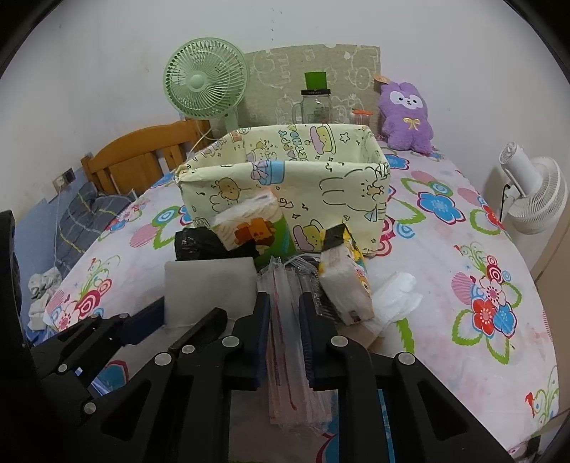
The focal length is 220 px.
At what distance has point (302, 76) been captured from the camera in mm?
498

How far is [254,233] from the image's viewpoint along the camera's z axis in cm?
17.0

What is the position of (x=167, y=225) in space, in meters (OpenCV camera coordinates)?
(-0.178, -0.028, 0.306)

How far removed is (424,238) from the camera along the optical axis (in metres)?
0.219

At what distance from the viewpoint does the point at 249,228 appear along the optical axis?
16.7 centimetres

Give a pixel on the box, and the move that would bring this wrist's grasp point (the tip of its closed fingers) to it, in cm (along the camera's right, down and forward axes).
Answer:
[285, 171], offset (0.1, -9.3, 3.5)

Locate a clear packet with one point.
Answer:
[287,321]

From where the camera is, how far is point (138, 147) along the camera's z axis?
731mm

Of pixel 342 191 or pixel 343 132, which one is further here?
pixel 343 132

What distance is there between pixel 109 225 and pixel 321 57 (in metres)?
0.682

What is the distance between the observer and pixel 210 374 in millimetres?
60

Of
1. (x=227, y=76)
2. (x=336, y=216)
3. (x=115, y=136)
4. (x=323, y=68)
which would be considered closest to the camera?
(x=336, y=216)

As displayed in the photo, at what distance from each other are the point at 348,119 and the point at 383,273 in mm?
551

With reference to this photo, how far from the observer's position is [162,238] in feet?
0.929

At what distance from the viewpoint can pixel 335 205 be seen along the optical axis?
178mm

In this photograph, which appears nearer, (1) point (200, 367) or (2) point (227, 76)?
(1) point (200, 367)

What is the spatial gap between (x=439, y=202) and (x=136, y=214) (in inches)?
21.02

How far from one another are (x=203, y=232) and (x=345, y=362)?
0.534 ft

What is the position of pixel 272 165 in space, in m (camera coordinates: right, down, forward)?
(-0.008, -0.061, 0.163)
